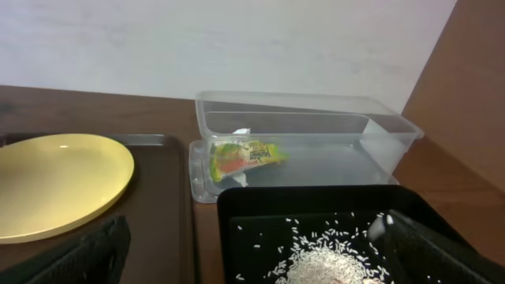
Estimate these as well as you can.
Depth-wise, along the approach, the yellow plate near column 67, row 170 lies in front of the fingers by 216 mm.
The off-center distance of the yellow plate from the gripper centerline is 243 mm to the left.
The black tray near column 253, row 208 lies ahead of the gripper tips, along the gripper axis, by 179 mm.
